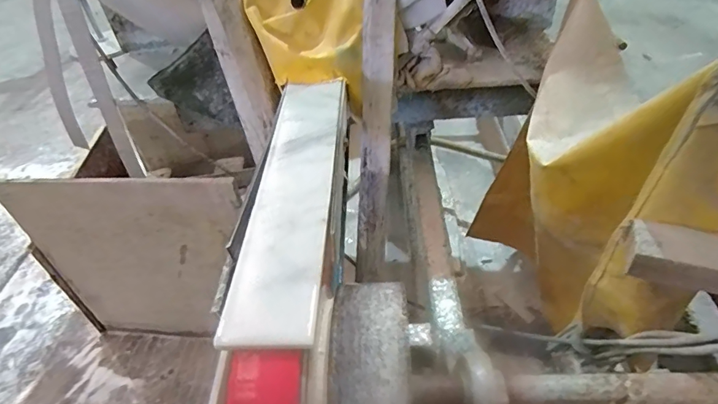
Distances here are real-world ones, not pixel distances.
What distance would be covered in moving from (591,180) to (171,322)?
111.7cm

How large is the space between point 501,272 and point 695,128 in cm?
101.8

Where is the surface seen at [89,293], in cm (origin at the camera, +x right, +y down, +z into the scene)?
(-72.0, 24.5, 118.7)

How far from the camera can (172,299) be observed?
117.6 cm

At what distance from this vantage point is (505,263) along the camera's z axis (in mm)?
1450

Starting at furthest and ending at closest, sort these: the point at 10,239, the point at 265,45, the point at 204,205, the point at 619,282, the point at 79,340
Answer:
the point at 10,239
the point at 79,340
the point at 204,205
the point at 265,45
the point at 619,282

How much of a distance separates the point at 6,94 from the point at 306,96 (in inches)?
90.63

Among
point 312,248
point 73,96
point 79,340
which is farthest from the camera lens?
point 73,96

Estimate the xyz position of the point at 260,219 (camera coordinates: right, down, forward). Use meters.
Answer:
(-0.124, 0.022, 0.560)

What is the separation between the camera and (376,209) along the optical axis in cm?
89.5

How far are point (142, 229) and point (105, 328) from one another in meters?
0.50

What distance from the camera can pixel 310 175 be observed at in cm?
61.5

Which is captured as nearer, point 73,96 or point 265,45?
point 265,45

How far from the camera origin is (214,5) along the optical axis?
2.646 feet

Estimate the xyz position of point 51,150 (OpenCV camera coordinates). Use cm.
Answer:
(-136.5, -22.8, 197.6)

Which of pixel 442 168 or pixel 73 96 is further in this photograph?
pixel 73 96

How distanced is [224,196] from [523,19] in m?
0.80

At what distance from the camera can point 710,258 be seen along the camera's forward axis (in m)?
0.49

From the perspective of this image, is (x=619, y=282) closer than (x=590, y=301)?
Yes

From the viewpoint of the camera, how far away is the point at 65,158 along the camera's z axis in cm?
193.9

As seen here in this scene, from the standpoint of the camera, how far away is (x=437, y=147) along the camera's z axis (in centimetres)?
177.3

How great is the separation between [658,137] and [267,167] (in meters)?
0.51

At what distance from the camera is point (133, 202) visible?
918 millimetres
